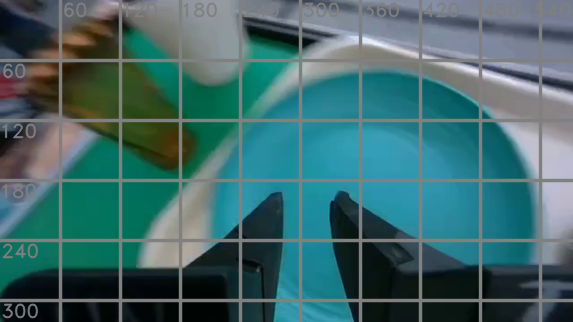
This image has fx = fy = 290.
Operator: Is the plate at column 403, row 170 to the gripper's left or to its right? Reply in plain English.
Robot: To line up with the plate at column 403, row 170, the gripper must shift right.
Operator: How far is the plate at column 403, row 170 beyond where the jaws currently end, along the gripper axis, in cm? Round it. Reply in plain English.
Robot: Projected onto the approach axis, the distance from the fingertips to the plate at column 403, row 170 comes to 16 centimetres.
